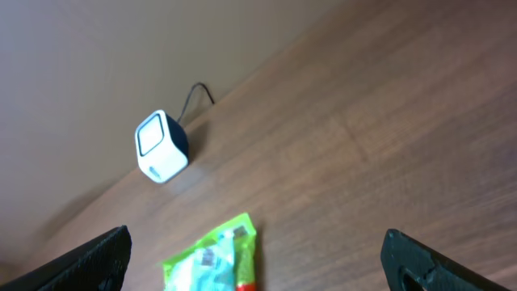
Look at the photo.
In this camera frame, the fingers aim at the larger green snack pouch once they move down.
To be level with the larger green snack pouch, the gripper must still advance 4.5 inches.
Aligning the TCP with the larger green snack pouch requires a shift to the left.
